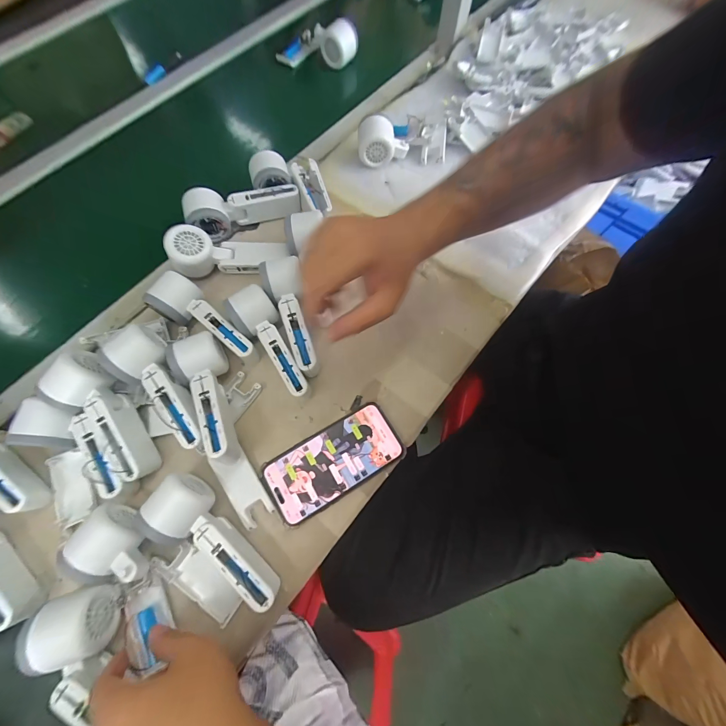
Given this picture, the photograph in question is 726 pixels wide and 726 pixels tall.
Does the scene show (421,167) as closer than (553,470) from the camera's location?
No

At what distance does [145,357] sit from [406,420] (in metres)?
0.320

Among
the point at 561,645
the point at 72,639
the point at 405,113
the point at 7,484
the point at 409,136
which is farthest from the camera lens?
the point at 561,645

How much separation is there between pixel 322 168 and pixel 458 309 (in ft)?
1.100

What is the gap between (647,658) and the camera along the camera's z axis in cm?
80.6

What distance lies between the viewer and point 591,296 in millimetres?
439

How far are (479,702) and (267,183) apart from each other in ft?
4.481

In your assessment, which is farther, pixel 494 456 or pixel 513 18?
pixel 513 18

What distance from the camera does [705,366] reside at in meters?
0.336

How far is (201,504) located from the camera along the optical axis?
1.067ft

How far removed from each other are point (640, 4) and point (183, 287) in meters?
1.109

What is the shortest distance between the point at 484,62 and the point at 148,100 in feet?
2.170

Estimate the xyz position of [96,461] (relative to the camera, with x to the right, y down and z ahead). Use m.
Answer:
(-0.295, 0.109, 0.341)

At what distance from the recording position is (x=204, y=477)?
0.372m

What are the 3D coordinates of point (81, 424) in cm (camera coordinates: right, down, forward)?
(-31.9, 7.0, 34.8)

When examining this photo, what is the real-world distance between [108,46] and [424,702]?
1.934 m

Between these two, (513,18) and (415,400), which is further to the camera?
(513,18)

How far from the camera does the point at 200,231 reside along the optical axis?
42.2cm

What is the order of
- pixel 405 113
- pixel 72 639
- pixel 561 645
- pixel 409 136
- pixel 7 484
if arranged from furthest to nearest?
pixel 561 645 → pixel 405 113 → pixel 409 136 → pixel 7 484 → pixel 72 639

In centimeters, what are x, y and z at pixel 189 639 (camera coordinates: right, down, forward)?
(-15.3, 24.4, 27.1)

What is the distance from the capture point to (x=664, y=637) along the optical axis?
2.557 feet

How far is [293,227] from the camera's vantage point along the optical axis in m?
0.417

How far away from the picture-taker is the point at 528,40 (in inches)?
23.87
